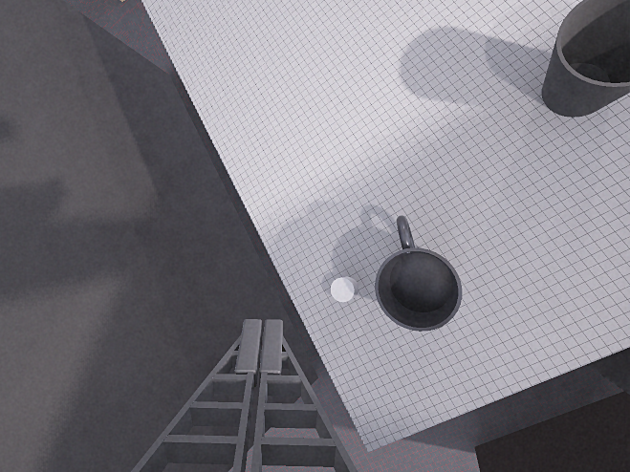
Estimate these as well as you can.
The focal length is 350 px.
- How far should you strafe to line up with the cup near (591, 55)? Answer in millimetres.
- About 311 mm to the right, I think.
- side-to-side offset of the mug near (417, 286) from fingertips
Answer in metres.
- Roughly 0.154 m to the right for the mug near (417, 286).
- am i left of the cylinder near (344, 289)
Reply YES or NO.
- YES
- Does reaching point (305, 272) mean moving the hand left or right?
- For point (305, 272), it's right.
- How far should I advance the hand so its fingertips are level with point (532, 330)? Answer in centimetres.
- Estimated 17.9 cm.
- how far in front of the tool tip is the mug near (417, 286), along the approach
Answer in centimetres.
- Estimated 23.1 cm.
